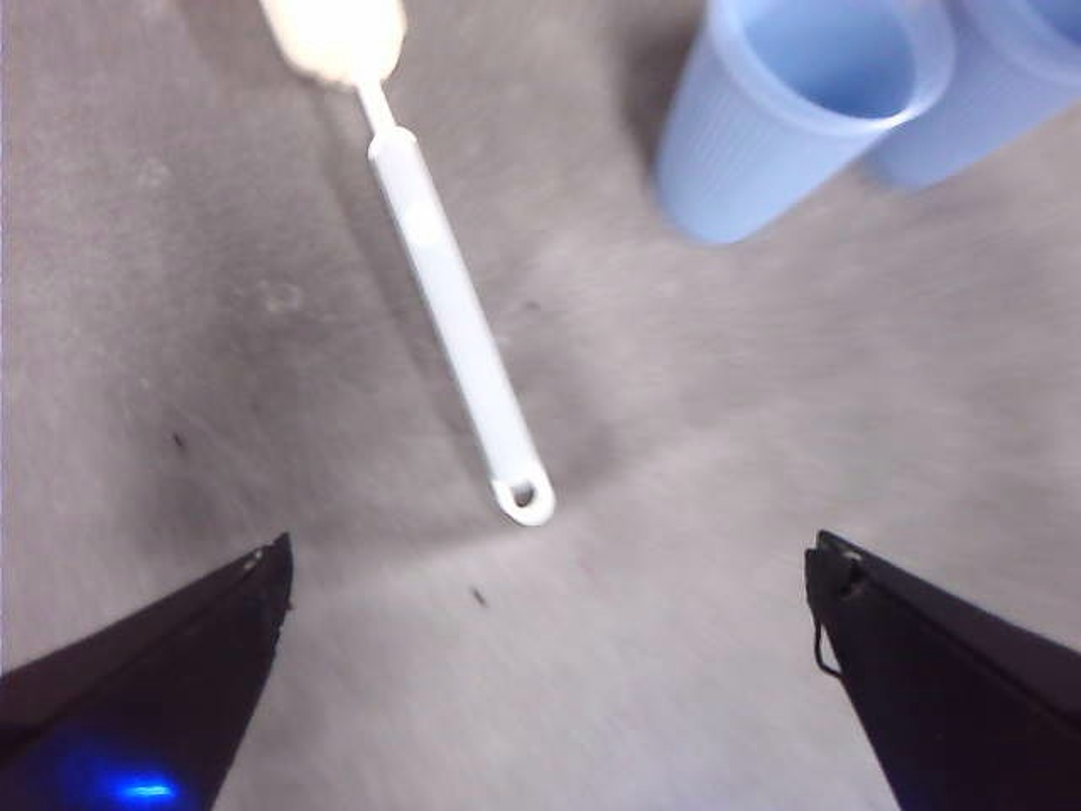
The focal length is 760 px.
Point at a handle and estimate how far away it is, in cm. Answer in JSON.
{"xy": [516, 472], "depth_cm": 29.4}
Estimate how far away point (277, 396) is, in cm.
28.7
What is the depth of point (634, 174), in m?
0.347
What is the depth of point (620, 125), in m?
0.354
